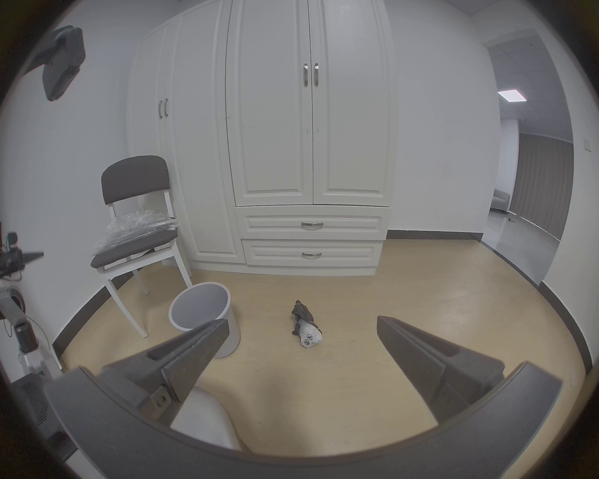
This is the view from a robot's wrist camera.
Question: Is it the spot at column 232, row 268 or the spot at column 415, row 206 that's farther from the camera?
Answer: spot at column 415, row 206

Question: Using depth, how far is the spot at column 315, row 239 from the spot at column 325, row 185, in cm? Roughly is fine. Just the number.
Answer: 28

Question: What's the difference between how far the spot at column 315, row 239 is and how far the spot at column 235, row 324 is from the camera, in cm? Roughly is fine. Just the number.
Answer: 30

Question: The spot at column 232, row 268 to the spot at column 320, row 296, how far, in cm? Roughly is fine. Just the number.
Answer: 59

